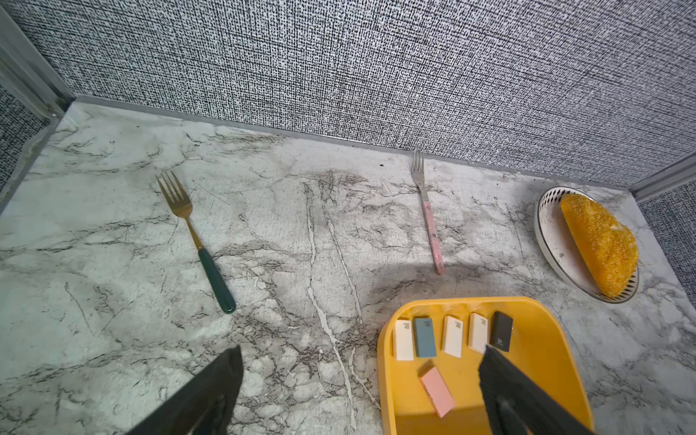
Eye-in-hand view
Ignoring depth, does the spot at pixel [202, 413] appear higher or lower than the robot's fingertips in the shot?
lower
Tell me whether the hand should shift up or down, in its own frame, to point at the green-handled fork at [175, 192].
down
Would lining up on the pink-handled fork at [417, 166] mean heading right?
yes
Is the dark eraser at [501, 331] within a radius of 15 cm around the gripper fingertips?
no
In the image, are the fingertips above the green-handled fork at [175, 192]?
no
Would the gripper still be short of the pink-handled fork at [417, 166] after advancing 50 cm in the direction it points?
no
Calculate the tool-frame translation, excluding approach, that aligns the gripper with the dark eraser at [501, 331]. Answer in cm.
right: 20.5 cm; down: 19.5 cm
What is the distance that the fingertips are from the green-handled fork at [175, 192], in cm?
33.9 cm
